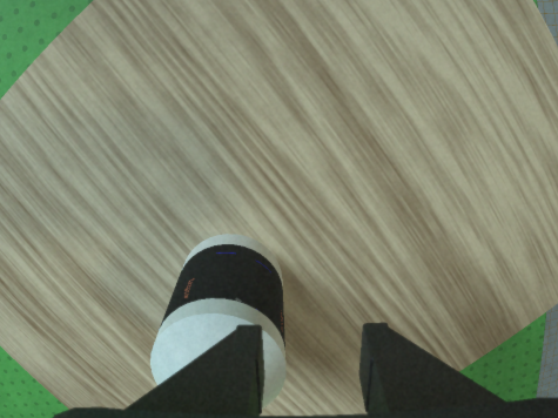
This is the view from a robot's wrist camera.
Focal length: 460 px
- The spot at pixel <251, 6> is further than the bottle @ <221, 302> by how much? [inches] Number only.
= 1.2
- Depth ordering question: the spot at pixel <122, 67> in front of the spot at pixel <93, 375> relative to the camera? Return a boolean.
= True
- Distance of the spot at pixel <457, 199> from the lens? [inches] Number only.
= 10.2
- Compared with the spot at pixel <212, 263>, is the spot at pixel <410, 230> closer to the camera? Return a boolean.
= False
- Can you estimate how far the bottle @ <221, 302> is from the spot at pixel <549, 137>? [inches] Number only.
= 8.3
- How much distance separates the camera from the spot at pixel <549, 137>? [inches] Number only.
= 9.7
- What is the distance between the spot at pixel <251, 6> and the spot at pixel <93, 375>, measured point to point? [inches] Number only.
= 10.3
